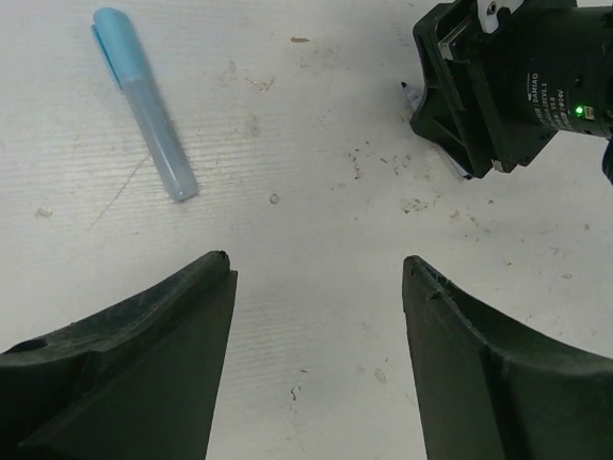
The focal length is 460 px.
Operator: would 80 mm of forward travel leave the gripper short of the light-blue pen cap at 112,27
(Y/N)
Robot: Y.
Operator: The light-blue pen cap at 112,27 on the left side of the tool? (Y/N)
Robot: Y.
